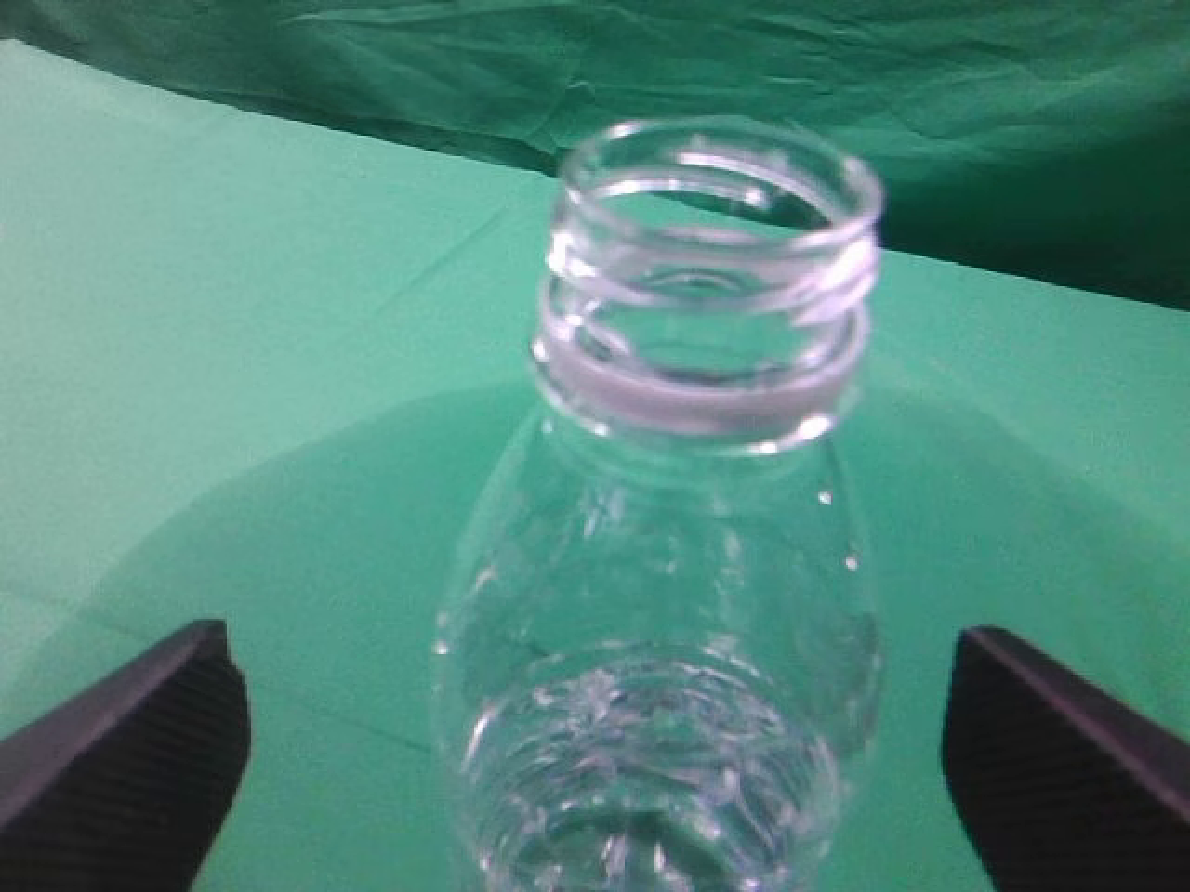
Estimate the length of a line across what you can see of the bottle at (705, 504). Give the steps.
True size ≈ 12.6 cm
Edges: (479, 504), (849, 505)
Apparent size = √((849 - 479)² + (505 - 504)²) = 370 px
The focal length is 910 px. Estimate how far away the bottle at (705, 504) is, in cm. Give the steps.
Depth = focal length · true size / apparent size = 910 · 12.6 / 370 = 31.0 cm
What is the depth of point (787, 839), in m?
0.22
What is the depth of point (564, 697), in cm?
24.4
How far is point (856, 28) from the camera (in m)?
0.46
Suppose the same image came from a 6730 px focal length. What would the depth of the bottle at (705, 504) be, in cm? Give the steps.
Depth = focal length · true size / apparent size = 6730 · 12.6 / 370 = 229.2 cm
